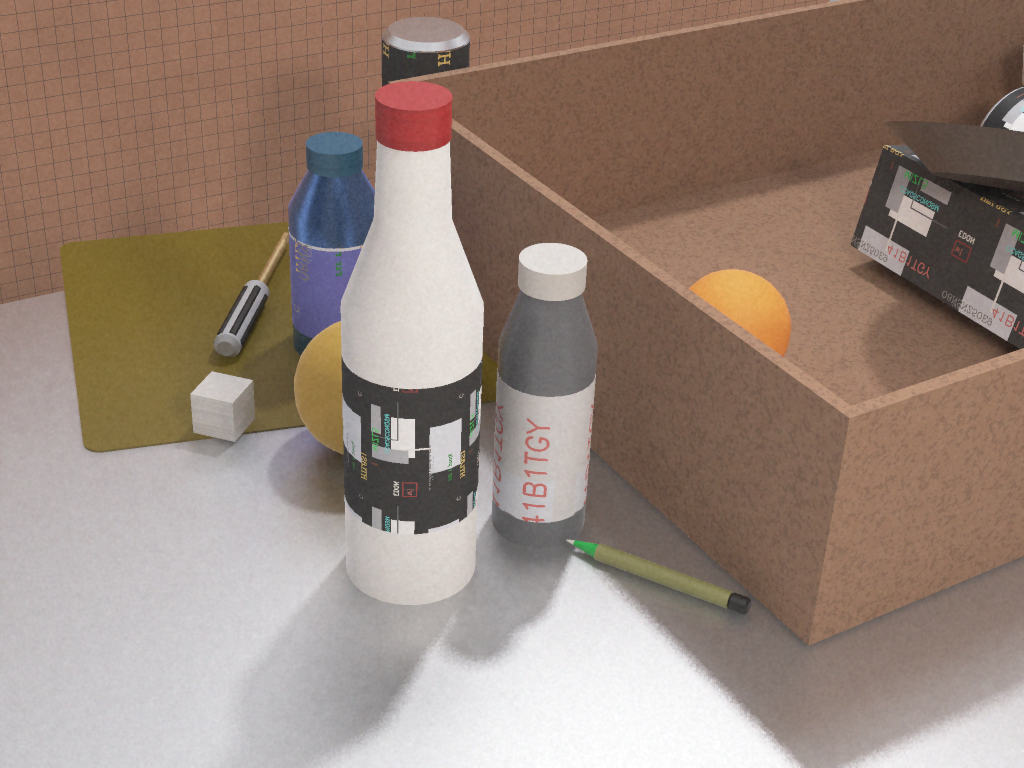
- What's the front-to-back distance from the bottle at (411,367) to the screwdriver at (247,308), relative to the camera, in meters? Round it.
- 0.25 meters.
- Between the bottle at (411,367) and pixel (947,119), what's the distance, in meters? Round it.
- 0.68 meters.
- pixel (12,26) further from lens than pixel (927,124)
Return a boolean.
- True
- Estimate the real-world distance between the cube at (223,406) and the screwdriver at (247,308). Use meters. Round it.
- 0.11 meters.
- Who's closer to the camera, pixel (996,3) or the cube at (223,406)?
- The cube at (223,406).
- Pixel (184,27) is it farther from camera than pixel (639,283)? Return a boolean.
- True
